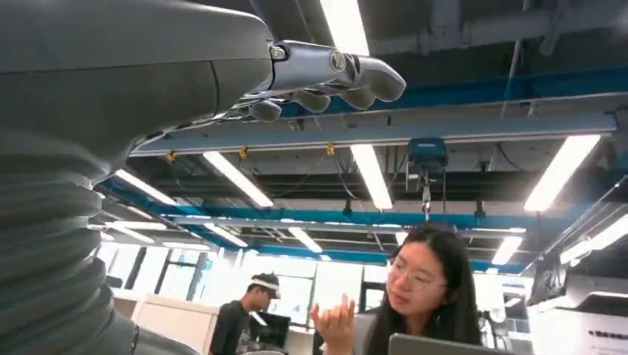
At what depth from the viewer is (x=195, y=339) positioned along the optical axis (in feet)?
2.17
